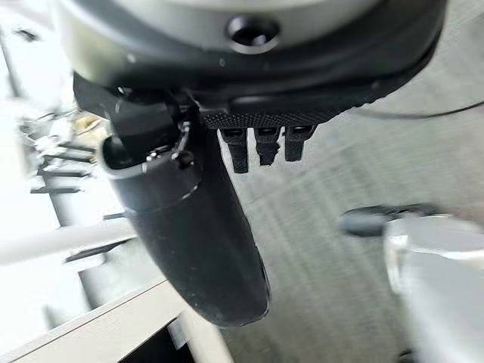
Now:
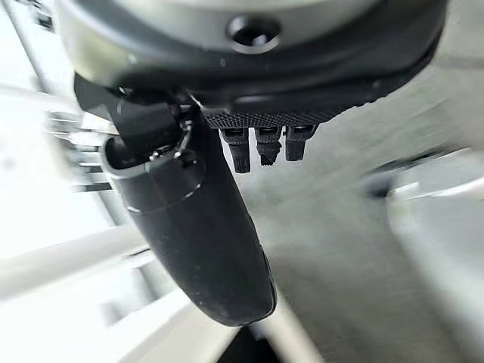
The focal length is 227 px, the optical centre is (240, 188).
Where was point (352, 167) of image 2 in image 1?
[280, 201]
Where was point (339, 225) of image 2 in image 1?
[267, 252]
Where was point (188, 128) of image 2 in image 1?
on the gripper
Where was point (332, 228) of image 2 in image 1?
[260, 254]
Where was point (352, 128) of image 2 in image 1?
[282, 167]
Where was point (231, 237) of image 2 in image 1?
on the gripper
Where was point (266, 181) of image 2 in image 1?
hidden
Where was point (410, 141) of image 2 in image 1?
[325, 185]
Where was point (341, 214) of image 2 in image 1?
[269, 242]
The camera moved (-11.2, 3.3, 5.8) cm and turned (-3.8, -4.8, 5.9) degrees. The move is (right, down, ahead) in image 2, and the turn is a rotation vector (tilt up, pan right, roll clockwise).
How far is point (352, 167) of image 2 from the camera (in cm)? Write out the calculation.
In image 1: (280, 201)
Lens distortion: small
With the camera's turn undone = (280, 201) rotated by (3.8, 4.8, -5.9) degrees = (300, 181)
Disparity in x = 300 - 352 = -52 px
Pixels from centre = 300 - 240 = 60 px
Depth = (focal length × move right - pixels from centre × move ahead) / disparity = (227 × (-11.2) - 60 × 5.8) / (-52) = (-2542.4 - 348) / (-52) = -2890.4 / (-52) = 55.6 cm
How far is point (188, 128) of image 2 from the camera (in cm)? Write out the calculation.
In image 1: it moves with the camera, so can't triangulate
Estimated depth ≈ 5.5 cm
